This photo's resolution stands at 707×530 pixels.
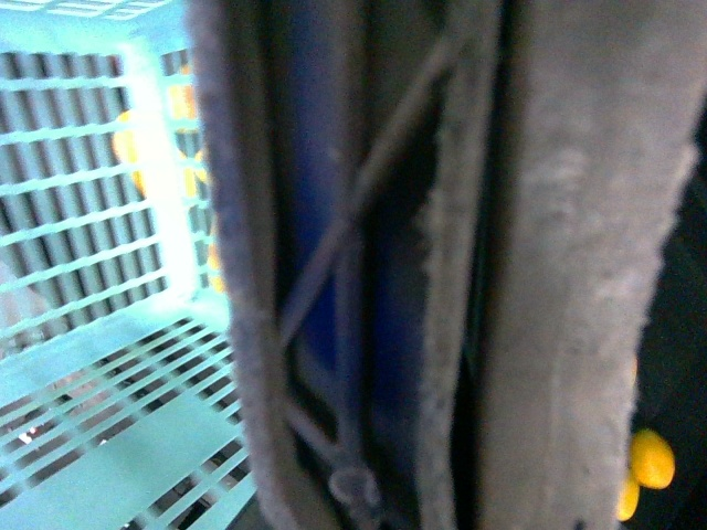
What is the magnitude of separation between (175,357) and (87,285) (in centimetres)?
7.6

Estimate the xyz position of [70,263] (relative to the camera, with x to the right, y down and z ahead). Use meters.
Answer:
(-0.183, -0.005, 0.282)

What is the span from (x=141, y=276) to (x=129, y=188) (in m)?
0.064

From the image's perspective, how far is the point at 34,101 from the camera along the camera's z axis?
24.8 cm

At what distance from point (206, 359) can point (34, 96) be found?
7.34 inches

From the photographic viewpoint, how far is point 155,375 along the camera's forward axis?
28.1 centimetres

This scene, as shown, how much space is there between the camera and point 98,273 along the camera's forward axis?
30.8 cm

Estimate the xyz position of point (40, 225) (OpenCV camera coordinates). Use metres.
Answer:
(-0.191, -0.028, 0.267)

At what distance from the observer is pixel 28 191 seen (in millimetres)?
253

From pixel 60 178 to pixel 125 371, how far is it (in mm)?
126

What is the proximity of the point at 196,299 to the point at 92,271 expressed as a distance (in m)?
0.076

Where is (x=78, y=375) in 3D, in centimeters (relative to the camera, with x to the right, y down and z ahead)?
(-17.6, 6.7, 28.1)

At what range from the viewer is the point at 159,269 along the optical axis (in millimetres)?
326

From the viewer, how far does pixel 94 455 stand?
0.226 metres

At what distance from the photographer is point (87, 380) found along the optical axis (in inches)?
10.82

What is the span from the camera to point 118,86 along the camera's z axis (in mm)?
273

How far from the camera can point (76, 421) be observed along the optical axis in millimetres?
249

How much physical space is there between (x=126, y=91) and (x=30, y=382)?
0.628ft
